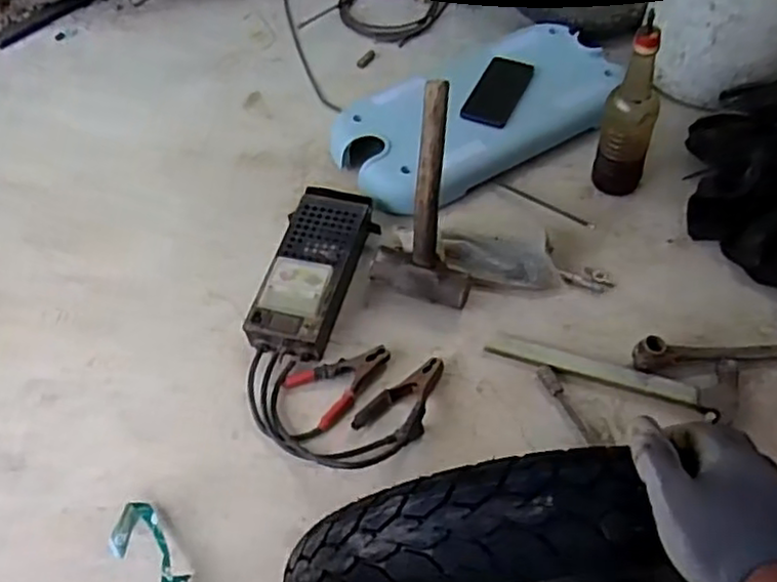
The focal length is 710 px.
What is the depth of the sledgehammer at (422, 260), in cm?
97.7
